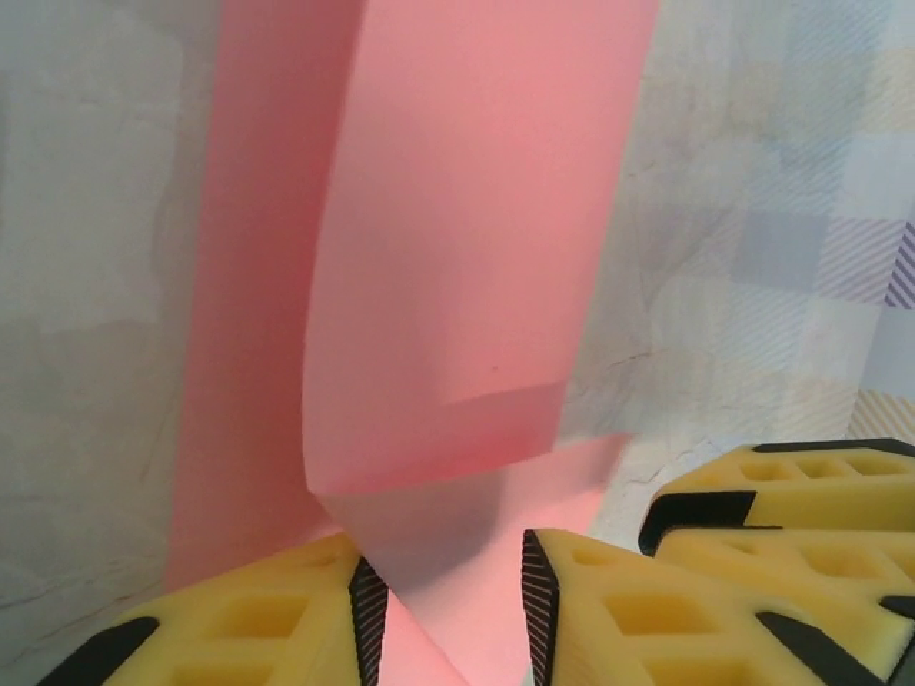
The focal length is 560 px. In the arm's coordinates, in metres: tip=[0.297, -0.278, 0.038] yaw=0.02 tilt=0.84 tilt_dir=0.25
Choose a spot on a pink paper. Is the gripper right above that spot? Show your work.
Pink paper: at (473, 286)
Going straight down, the gripper lands at: (404, 528)
Gap right in the picture ≈ 0.026 m
Gap up in the picture ≈ 0.039 m
Picture right, in the arm's axes = (cos(yaw), sin(yaw)) = (cos(0.02), sin(0.02)) = (1.000, 0.020)
Picture up, in the arm's axes = (-sin(yaw), cos(yaw)) = (-0.020, 1.000)
Move = gap right × picture right + gap up × picture up = 0.026 × (1.000, 0.020) + 0.039 × (-0.020, 1.000) = (0.025, 0.040) m
Target = tip + move = (0.297, -0.278) + (0.025, 0.040) = (0.322, -0.238) m
Length of the move = √(0.025² + 0.040²) = 0.047 m
Lined up (within 0.02 m)? 0.047 ≥ 0.02, so no
